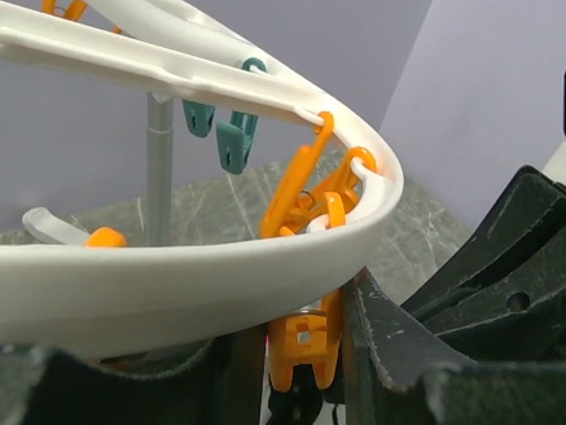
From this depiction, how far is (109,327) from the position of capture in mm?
76

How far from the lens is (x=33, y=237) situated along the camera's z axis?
664 millimetres

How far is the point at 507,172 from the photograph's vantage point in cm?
81.3

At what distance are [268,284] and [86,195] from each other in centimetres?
66.1

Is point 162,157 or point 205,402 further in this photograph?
point 162,157

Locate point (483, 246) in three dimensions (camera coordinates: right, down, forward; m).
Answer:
(0.082, 0.014, 0.201)

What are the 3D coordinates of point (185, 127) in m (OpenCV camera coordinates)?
(-0.137, -0.121, 0.733)

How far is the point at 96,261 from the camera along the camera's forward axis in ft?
0.23

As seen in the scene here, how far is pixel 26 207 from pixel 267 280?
25.69 inches

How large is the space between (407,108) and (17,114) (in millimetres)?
655

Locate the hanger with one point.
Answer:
(176,279)

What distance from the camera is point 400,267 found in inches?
30.38

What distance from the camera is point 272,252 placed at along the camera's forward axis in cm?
9.0

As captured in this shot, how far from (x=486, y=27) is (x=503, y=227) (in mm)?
690

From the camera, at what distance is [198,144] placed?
759 millimetres

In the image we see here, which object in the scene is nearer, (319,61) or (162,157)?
(162,157)

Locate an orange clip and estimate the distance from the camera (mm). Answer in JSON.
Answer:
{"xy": [306, 342], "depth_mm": 127}

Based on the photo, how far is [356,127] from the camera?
20.1 centimetres

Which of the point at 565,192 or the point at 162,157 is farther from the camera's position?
the point at 162,157
